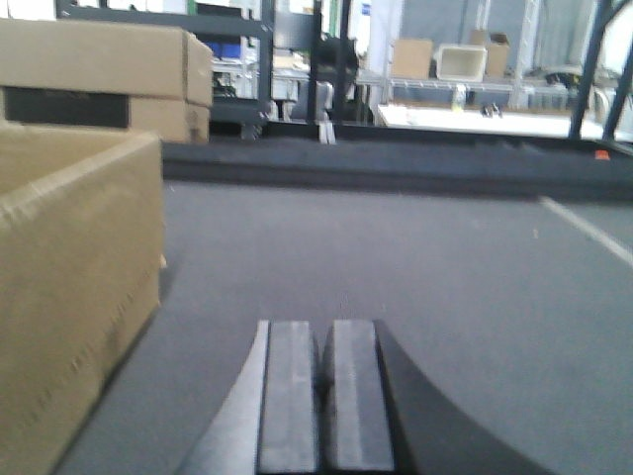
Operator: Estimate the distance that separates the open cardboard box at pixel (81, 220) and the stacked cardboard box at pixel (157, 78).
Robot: About 69.2 cm
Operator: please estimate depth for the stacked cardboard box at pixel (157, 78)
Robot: About 96.0 cm
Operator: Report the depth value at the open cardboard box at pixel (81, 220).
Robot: About 34.3 cm
